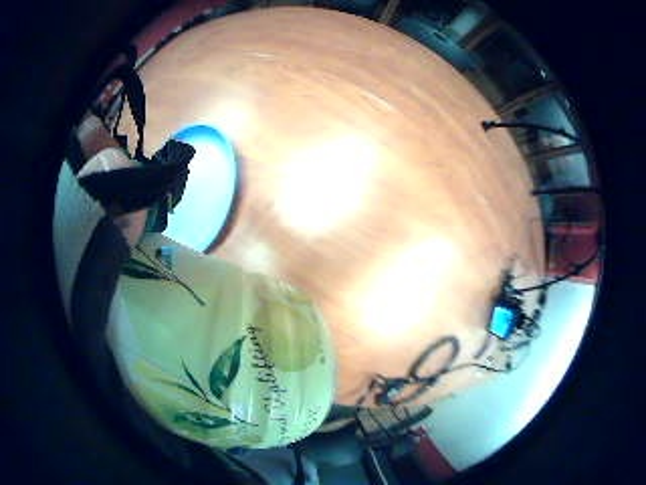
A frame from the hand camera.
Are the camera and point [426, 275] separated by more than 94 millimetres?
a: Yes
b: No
a
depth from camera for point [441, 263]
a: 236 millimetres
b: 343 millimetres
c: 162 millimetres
a
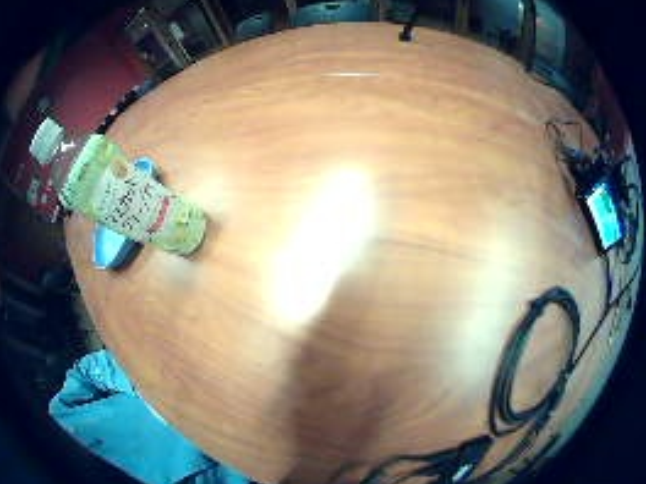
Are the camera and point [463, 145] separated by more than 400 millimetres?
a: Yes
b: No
b
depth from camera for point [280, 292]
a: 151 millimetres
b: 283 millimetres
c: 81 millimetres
a
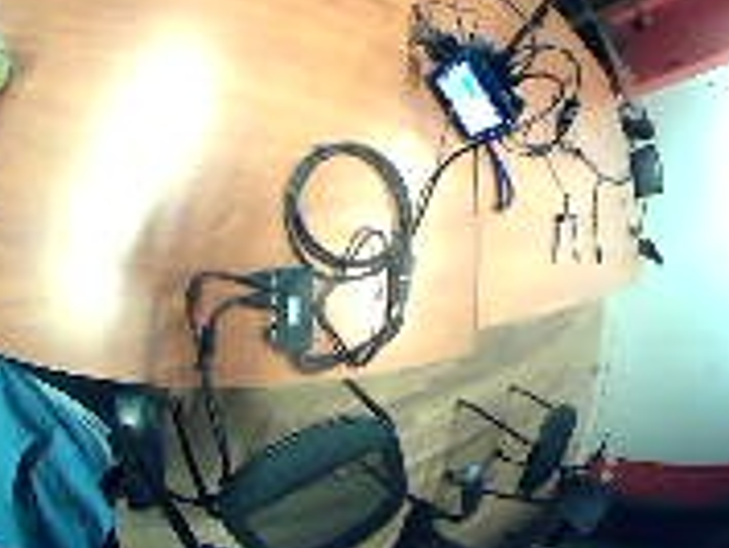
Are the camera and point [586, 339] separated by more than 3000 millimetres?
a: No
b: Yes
a
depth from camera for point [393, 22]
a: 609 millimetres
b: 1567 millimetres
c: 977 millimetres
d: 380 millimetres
d
